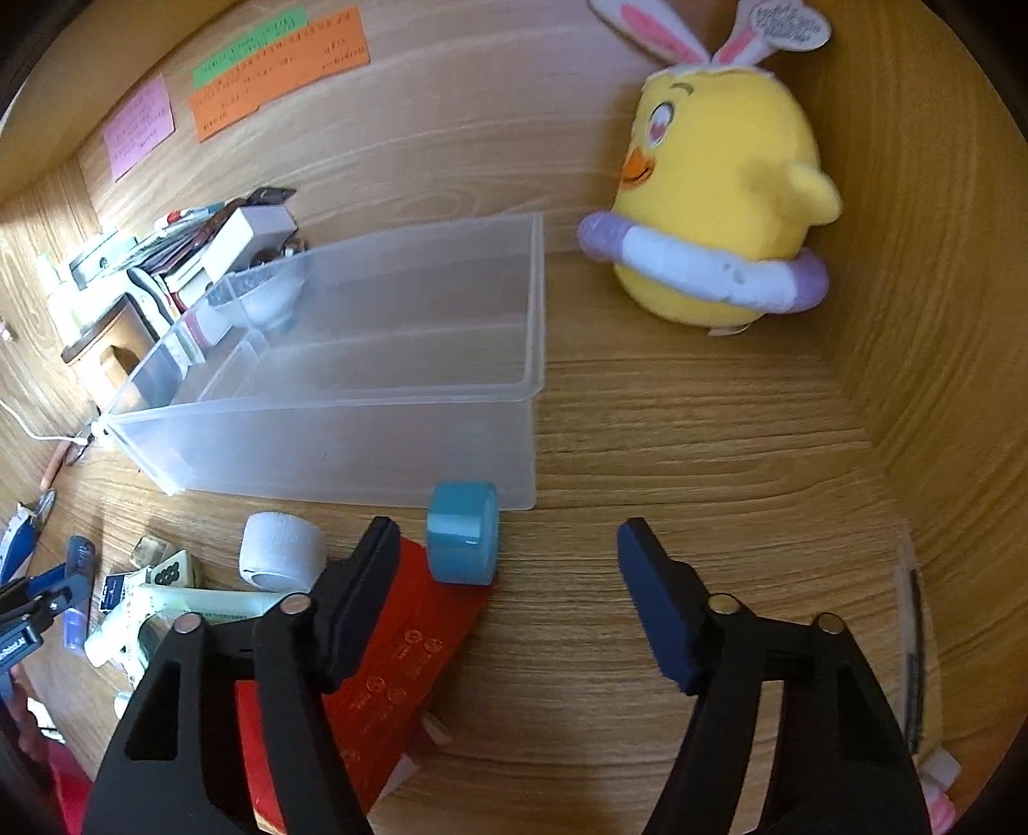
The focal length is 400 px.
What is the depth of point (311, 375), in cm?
25.5
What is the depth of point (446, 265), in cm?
24.0
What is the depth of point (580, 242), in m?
0.22
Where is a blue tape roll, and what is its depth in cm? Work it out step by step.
Position in the image: (463, 540)
Endpoints: (426, 533), (498, 534)
Size in the image = √((498 − 426)² + (534 − 533)²) = 72 px
Actual size ≈ 2.4 cm
Depth = focal length × actual size / size in the image = 400 × 2.4 / 72 = 13.3 cm
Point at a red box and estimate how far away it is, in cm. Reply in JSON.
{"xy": [398, 654], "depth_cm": 11.2}
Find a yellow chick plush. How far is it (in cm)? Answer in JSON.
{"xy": [713, 191], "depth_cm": 14.8}
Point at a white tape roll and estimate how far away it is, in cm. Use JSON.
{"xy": [279, 550], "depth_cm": 12.8}
